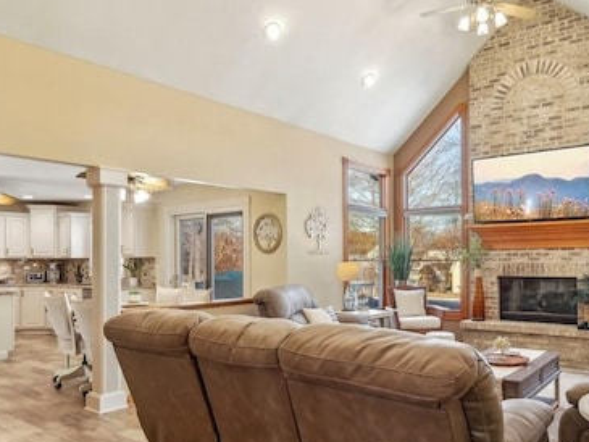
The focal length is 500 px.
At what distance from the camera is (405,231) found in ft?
25.8

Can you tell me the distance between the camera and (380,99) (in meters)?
6.79

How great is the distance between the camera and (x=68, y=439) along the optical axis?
3.90 meters

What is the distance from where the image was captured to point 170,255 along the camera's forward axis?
8.74 meters

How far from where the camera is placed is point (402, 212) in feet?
25.8

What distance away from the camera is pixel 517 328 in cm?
617

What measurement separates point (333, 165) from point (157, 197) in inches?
141

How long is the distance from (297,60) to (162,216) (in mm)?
4337

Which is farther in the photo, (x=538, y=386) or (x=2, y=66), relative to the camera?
(x=2, y=66)

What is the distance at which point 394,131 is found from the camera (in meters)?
7.54

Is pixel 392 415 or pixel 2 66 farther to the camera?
pixel 2 66

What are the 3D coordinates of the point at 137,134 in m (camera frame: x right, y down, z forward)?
(-1.42, -0.79, 5.02)

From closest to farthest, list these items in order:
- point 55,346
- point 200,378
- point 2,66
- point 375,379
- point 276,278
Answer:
point 375,379 → point 200,378 → point 2,66 → point 276,278 → point 55,346

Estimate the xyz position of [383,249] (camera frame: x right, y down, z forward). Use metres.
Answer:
(1.45, 0.46, 7.91)

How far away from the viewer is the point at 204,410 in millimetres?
2587

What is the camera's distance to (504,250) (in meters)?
6.66

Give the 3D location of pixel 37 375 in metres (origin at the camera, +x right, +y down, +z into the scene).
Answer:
(-2.98, 1.84, 6.33)

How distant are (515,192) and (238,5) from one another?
416cm

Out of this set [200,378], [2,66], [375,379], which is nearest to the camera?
[375,379]

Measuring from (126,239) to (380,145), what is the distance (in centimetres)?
460

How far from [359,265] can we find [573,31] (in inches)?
164

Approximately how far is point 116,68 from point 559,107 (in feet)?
17.3

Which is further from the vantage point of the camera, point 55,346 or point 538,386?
point 55,346
